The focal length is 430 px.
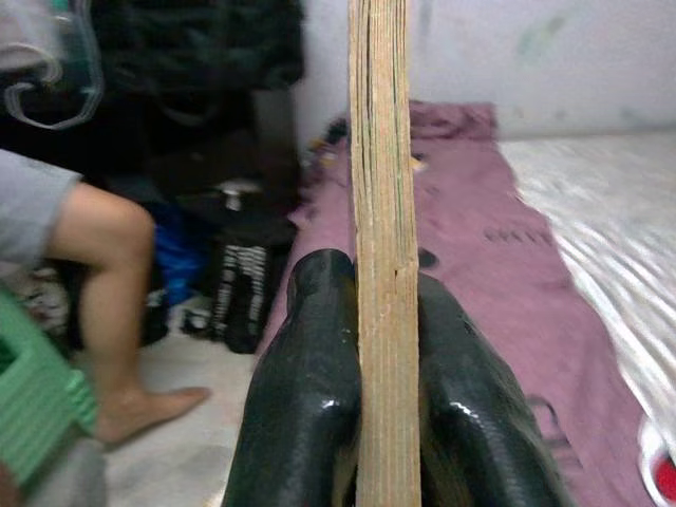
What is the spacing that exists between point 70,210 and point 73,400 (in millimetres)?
448

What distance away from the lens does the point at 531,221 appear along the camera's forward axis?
2.475 feet

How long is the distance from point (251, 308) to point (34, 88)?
2.247 feet

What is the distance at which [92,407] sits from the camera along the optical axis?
0.914 meters

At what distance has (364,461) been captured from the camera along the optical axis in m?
0.062

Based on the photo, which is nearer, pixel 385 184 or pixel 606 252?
pixel 385 184

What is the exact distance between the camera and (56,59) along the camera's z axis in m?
0.918

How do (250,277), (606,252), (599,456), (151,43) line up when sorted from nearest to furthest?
1. (599,456)
2. (606,252)
3. (151,43)
4. (250,277)

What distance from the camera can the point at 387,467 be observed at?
2.43 inches

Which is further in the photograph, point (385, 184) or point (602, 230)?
point (602, 230)

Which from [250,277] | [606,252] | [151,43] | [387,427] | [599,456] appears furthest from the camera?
[250,277]

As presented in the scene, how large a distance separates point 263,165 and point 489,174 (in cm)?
52.7

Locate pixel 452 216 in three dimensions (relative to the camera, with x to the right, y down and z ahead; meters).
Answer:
(0.211, -0.068, 0.805)

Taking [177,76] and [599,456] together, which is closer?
[599,456]

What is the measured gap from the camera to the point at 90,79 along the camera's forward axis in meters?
0.934

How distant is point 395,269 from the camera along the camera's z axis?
0.067 metres

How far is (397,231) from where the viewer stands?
68mm

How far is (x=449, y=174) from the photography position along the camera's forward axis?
978 mm

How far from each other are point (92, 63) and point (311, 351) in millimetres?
1091

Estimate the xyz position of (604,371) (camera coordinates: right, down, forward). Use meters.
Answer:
(0.282, 0.127, 0.453)

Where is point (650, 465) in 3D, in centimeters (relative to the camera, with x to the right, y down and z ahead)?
(26.0, 17.8, 35.8)

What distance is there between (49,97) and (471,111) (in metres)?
1.033

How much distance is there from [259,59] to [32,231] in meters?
0.539
